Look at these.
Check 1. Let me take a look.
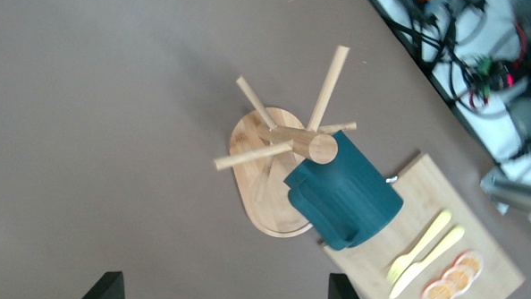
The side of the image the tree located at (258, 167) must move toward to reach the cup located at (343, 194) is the right.
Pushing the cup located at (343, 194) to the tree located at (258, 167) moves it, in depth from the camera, farther
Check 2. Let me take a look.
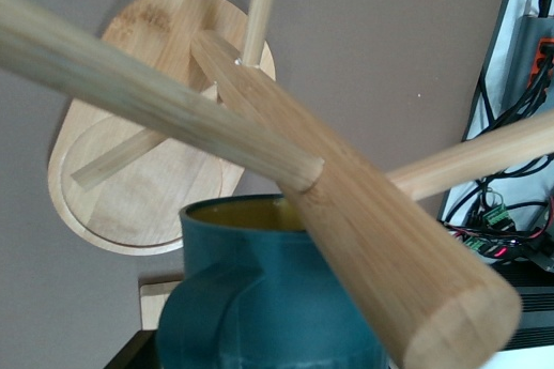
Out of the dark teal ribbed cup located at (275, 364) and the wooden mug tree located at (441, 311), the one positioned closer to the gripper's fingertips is the dark teal ribbed cup.
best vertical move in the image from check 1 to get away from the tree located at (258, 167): down
